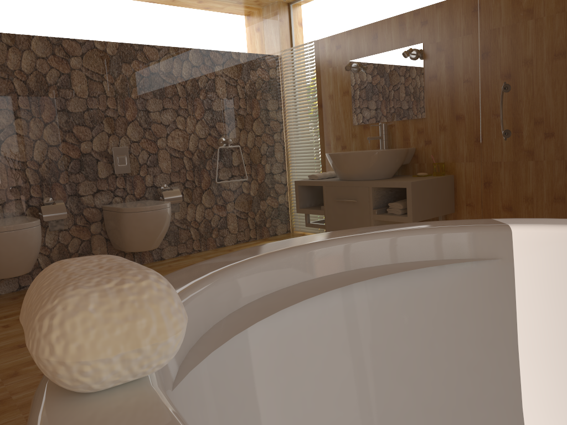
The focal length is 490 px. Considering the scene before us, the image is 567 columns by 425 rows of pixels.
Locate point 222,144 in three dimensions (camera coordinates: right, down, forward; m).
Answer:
(-0.53, -0.59, 4.26)

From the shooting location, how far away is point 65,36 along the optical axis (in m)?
3.43

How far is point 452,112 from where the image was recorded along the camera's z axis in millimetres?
3382

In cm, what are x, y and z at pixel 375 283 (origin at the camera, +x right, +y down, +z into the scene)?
(15, 12, 81)

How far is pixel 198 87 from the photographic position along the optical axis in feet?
13.5

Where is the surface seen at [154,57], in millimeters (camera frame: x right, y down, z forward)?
(-1010, -1218, 3852)

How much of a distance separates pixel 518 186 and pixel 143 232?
2.36 meters

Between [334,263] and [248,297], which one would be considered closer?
[248,297]

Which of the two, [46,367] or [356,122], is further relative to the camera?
[356,122]

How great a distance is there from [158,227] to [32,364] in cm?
146

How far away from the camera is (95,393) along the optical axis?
0.33m

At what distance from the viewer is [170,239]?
13.2 ft

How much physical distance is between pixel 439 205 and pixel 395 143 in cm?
69

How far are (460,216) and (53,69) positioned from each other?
3.00m

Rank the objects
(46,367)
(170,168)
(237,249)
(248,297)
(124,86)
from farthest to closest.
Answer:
1. (237,249)
2. (170,168)
3. (124,86)
4. (248,297)
5. (46,367)

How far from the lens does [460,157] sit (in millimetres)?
3379

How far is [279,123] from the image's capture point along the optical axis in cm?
468

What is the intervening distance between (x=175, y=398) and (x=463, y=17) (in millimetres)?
3389

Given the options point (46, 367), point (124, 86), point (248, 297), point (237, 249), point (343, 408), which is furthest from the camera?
point (237, 249)

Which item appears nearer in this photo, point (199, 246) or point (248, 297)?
point (248, 297)

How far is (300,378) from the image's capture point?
0.73 metres

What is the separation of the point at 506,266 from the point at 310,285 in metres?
0.34

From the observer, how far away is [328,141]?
4335 mm
